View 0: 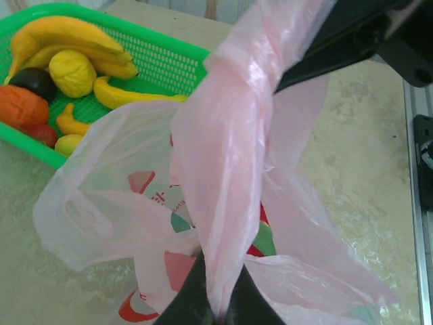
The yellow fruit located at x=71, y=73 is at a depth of 16.2in.
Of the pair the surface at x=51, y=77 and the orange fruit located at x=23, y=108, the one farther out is the surface at x=51, y=77.
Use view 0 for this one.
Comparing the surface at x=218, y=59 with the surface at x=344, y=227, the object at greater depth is the surface at x=344, y=227.
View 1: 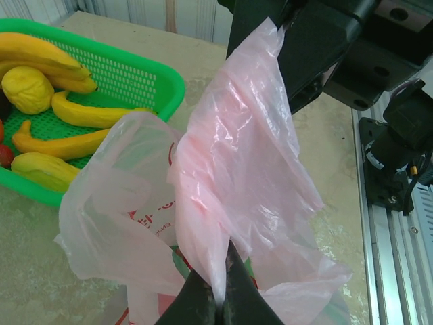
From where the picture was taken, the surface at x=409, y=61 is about 4.1in away.
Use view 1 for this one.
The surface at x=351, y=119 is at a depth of 21.1in.
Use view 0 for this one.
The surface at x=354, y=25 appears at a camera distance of 3.0in.
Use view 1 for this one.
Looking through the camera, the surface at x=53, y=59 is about 15.3in away.
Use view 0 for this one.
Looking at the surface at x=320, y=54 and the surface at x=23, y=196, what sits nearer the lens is the surface at x=320, y=54.
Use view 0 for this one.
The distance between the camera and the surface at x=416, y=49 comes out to 4.0in.
